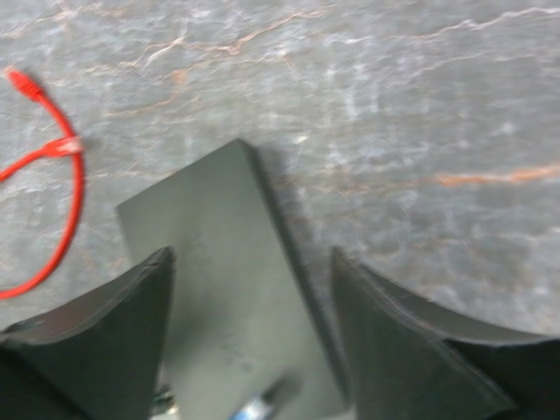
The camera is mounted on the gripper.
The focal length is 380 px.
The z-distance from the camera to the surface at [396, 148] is 21.7 cm.
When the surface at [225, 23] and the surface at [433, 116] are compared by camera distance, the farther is the surface at [225, 23].
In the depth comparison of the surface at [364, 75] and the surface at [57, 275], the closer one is the surface at [364, 75].
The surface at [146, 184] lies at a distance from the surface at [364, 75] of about 16.4 cm.
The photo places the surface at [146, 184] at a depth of 26.9 cm.
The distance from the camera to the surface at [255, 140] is 24.4 cm.
